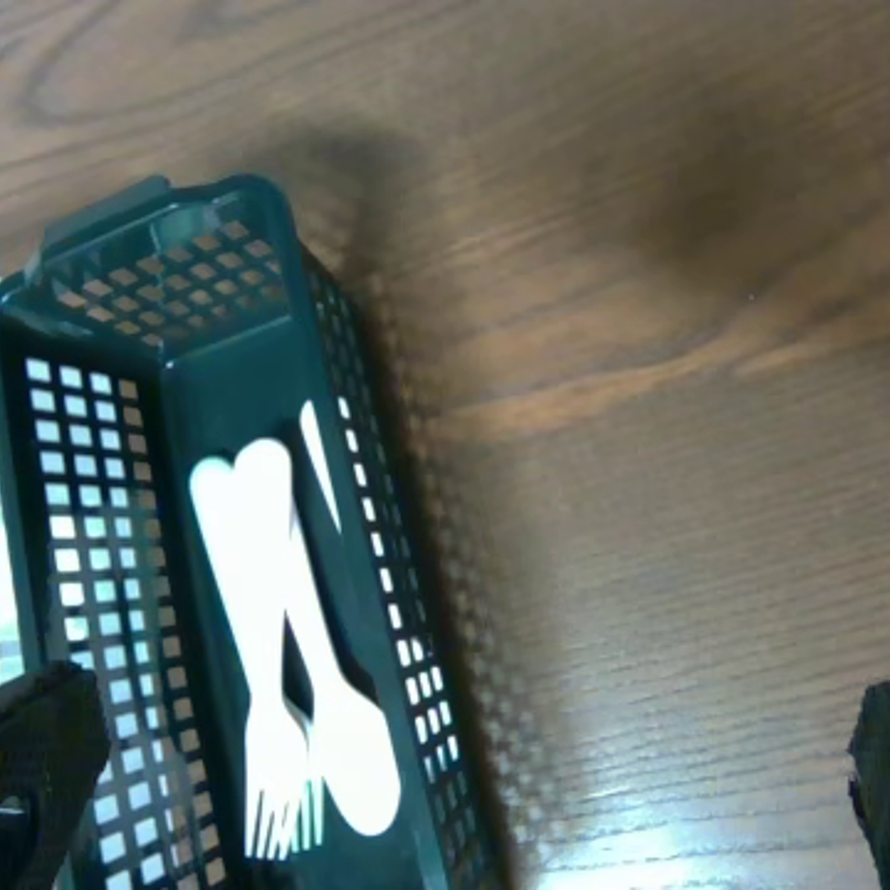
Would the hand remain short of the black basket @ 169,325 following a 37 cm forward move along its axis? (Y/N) N.
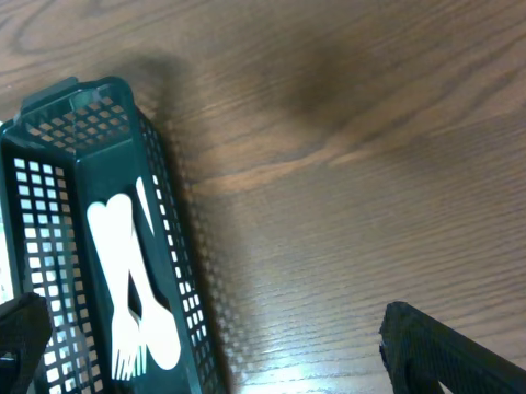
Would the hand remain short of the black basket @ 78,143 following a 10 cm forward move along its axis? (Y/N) Y.
